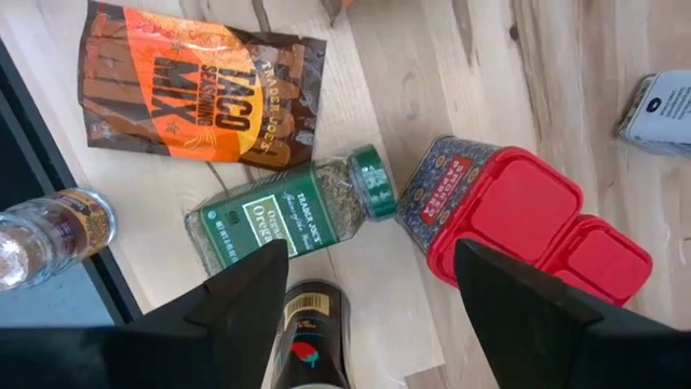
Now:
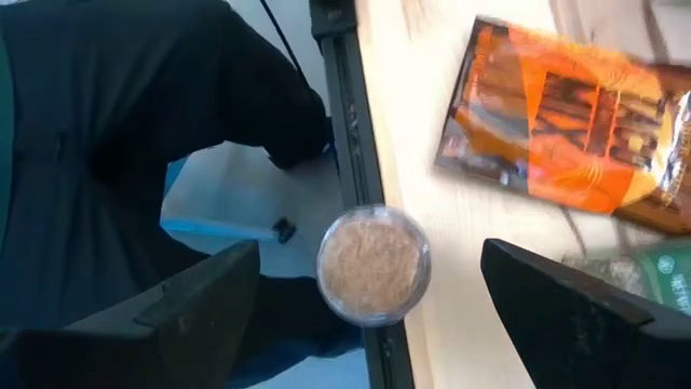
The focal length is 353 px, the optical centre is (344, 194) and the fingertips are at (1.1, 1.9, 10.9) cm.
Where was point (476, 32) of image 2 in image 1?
[90, 21]
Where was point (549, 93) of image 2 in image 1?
[160, 77]
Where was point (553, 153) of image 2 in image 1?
[174, 128]
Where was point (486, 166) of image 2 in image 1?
[132, 141]
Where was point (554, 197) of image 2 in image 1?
[191, 156]
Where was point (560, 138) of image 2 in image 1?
[175, 115]
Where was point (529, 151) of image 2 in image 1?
[156, 128]
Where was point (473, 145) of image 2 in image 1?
[113, 126]
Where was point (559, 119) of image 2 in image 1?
[172, 99]
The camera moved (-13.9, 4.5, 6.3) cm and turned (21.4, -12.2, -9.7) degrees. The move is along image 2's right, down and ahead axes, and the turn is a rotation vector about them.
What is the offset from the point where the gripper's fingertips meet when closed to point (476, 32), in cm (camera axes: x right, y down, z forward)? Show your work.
In image 1: (90, 21)
Lens distortion: small
Corrected for the turn = (90, 21) rotated by (-21.4, 12.2, 9.7) degrees = (225, 148)
Disparity in x = 225 - 476 = -251 px
Pixels from centre = 225 - 344 = -119 px
Depth = (focal length * move right - pixels from centre * move ahead) / disparity = (353 * (-13.9) - (-119) * 6.3) / (-251) = (-4906.7 - (-749.7)) / (-251) = -4157 / (-251) = 16.6 cm
Right of the camera = (x - centre x) * depth / focal length = (476 - 344) * 16.6 / 353 = 6.2 cm
Down from the camera = (y - centre y) * depth / focal length = (32 - 194) * 16.6 / 353 = -7.6 cm
From the fingertips = (right, down, depth) - fingertips = (6.2, -7.6, 16.6) - (1.1, 1.9, 10.9) = (5.1, -9.5, 5.7) cm
Between the fingers? no
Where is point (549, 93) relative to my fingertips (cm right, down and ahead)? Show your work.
In image 1: (160, 77)
Lens distortion: small
Corrected for the turn = (160, 77) rotated by (-21.4, 12.2, 9.7) degrees = (264, 197)
Disparity in x = 264 - 549 = -285 px
Pixels from centre = 264 - 344 = -80 px
Depth = (focal length * move right - pixels from centre * move ahead) / disparity = (353 * (-13.9) - (-80) * 6.3) / (-285) = (-4906.7 - (-504)) / (-285) = -4402.7 / (-285) = 15.4 cm
Right of the camera = (x - centre x) * depth / focal length = (549 - 344) * 15.4 / 353 = 8.9 cm
Down from the camera = (y - centre y) * depth / focal length = (93 - 194) * 15.4 / 353 = -4.4 cm
From the fingertips = (right, down, depth) - fingertips = (8.9, -4.4, 15.4) - (1.1, 1.9, 10.9) = (7.8, -6.3, 4.5) cm
Between the fingers? no
